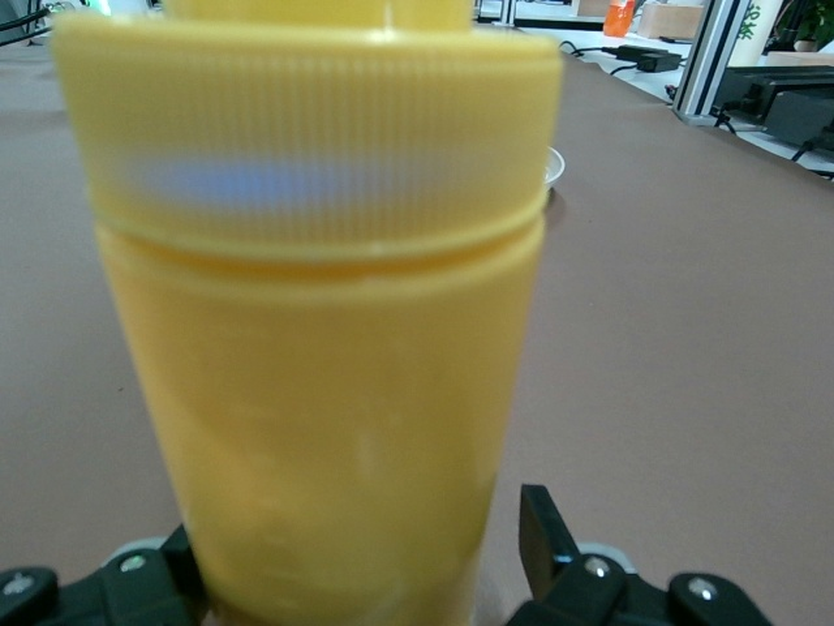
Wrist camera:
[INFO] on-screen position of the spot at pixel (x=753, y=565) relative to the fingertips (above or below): Below.
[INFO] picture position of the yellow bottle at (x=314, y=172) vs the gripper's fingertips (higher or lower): Higher.
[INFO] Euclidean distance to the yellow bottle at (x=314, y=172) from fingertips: 4.9 in.
